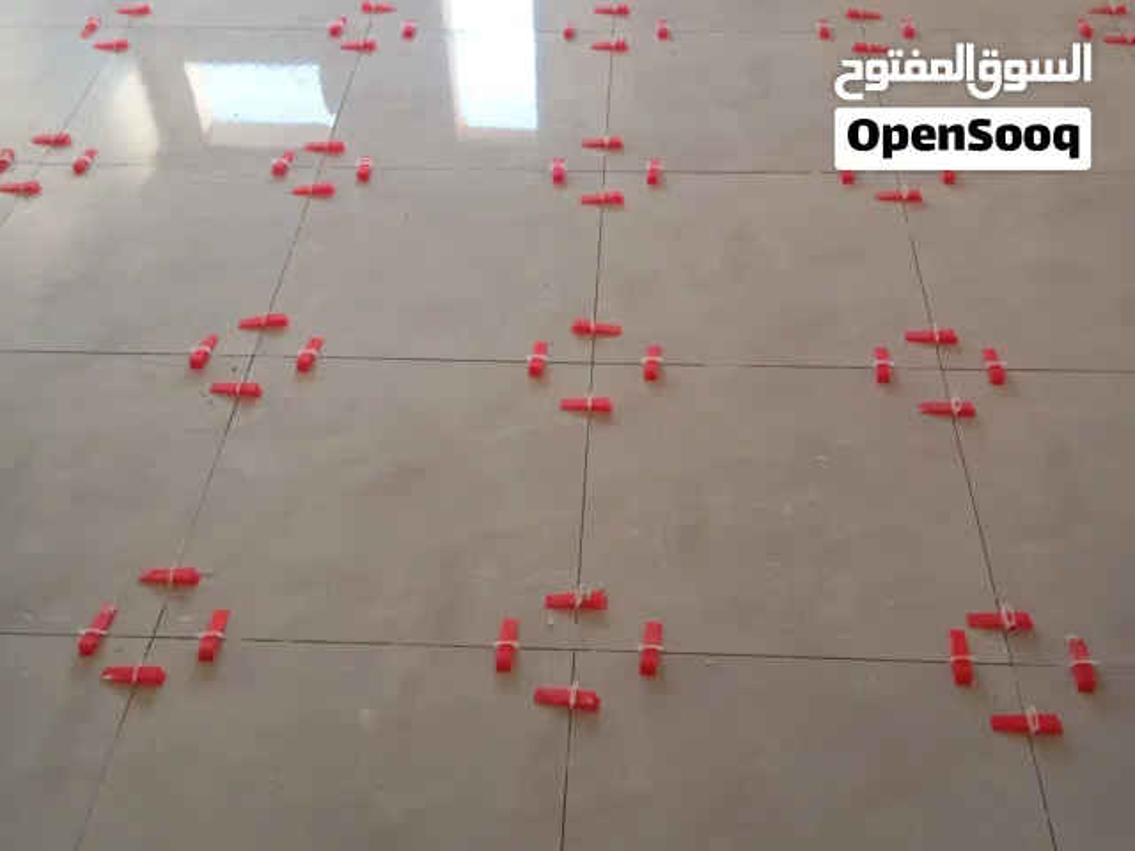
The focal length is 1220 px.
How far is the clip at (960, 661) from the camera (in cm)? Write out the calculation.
Endpoints: (957, 629), (964, 686)
Actual size ≈ 8.0 cm
Size in pixels = √((964 − 957)² + (686 − 629)²) = 57 px
Distance = focal length × actual size ÷ size in pixels = 1220 × 8.0 ÷ 57 = 171.2 cm
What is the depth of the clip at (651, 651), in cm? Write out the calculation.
Endpoints: (654, 620), (647, 676)
Actual size ≈ 7.9 cm
Size in pixels = √((654 − 647)² + (676 − 620)²) = 56 px
Distance = focal length × actual size ÷ size in pixels = 1220 × 7.9 ÷ 56 = 172.1 cm
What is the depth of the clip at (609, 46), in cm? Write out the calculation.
Endpoints: (591, 44), (628, 46)
Actual size ≈ 9.0 cm
Size in pixels = √((628 − 591)² + (46 − 44)²) = 37 px
Distance = focal length × actual size ÷ size in pixels = 1220 × 9.0 ÷ 37 = 296.8 cm
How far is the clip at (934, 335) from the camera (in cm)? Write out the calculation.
Endpoints: (904, 335), (958, 338)
Actual size ≈ 9.5 cm
Size in pixels = √((958 − 904)² + (338 − 335)²) = 54 px
Distance = focal length × actual size ÷ size in pixels = 1220 × 9.5 ÷ 54 = 214.6 cm
